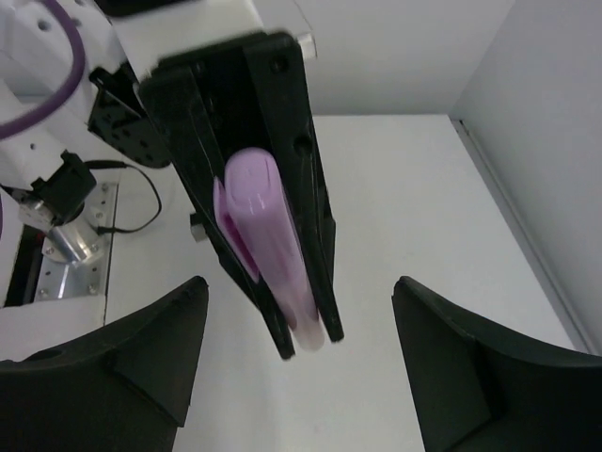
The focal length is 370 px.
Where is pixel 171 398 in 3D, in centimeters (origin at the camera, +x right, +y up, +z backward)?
(-3.8, -4.9, -10.5)

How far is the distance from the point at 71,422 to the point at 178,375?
52 millimetres

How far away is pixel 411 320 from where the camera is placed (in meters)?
0.124

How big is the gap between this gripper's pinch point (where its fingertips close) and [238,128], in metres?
0.070

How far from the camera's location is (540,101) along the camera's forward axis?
0.712 m

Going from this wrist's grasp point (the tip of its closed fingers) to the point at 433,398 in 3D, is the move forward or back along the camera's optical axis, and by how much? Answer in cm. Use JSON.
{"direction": "back", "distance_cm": 4.4}

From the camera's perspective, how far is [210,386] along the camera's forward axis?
0.477 metres

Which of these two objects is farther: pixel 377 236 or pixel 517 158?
pixel 517 158

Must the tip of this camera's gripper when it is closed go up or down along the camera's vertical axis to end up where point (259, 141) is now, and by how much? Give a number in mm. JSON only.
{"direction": "up", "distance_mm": 61}

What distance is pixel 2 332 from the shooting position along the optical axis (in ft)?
1.553

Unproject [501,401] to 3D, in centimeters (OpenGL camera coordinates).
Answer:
(3.7, -3.3, -6.9)

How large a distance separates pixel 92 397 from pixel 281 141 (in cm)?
11.3

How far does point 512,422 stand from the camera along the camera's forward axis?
66 mm

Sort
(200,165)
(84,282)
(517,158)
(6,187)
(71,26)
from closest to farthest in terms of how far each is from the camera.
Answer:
(200,165)
(71,26)
(6,187)
(84,282)
(517,158)

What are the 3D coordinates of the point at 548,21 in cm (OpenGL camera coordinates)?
(45.7, 38.9, -68.7)

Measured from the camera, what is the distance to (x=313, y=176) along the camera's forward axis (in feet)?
0.514

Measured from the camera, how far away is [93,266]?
21.21 inches

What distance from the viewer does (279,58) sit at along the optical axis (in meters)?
0.143

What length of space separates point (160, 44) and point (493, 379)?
16.0cm

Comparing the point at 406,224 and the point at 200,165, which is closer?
the point at 200,165

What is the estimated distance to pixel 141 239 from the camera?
57.3cm

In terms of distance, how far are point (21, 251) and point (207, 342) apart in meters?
0.311

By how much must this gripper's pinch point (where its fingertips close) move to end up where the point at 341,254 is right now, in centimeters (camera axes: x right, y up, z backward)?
(6.1, -1.9, -45.9)

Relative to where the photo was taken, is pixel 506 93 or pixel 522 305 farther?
pixel 506 93

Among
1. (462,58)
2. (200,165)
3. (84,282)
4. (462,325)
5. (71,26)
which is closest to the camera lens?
(462,325)

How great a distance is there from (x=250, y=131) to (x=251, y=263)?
69 mm

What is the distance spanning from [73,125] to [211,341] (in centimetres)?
48.1
